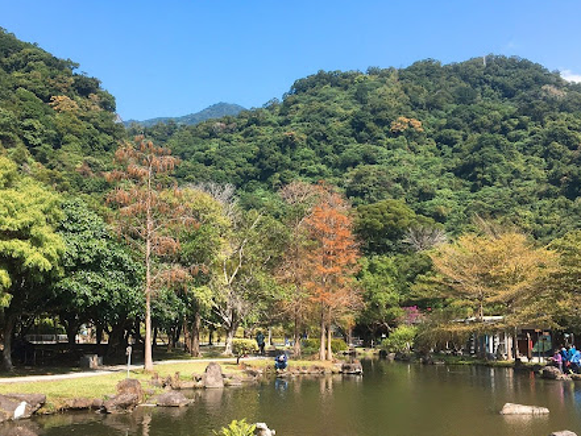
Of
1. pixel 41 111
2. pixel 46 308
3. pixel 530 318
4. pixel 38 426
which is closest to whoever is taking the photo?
pixel 38 426

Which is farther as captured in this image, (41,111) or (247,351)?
(41,111)

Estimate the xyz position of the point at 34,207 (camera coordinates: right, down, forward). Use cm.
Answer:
(-949, -40, 2018)

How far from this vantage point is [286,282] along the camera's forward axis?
1447 inches

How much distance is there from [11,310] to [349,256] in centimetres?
2026

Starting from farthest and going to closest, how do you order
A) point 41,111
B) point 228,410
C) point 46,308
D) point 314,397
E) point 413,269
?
point 41,111 > point 413,269 > point 46,308 > point 314,397 > point 228,410

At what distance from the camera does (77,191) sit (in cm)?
5210

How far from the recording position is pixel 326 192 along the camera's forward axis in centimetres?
3786

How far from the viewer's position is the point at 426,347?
43.4 meters

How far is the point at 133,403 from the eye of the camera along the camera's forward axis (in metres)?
16.4

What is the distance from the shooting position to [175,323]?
118ft

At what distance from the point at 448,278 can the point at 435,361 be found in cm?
605

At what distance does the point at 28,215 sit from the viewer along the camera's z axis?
1958 cm

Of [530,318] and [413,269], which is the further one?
[413,269]

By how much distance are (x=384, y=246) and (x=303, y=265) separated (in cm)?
3418

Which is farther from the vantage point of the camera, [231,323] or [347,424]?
[231,323]

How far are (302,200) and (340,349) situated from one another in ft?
39.1

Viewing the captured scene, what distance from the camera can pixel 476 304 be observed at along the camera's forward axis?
37749 mm

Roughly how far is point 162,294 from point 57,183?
3022cm

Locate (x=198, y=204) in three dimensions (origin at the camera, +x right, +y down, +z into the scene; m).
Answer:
(-5.96, -0.84, 35.94)

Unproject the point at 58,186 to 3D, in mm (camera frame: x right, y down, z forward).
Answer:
(-21766, -2976, 51261)

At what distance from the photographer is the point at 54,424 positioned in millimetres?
13463

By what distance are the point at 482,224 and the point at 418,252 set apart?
694cm
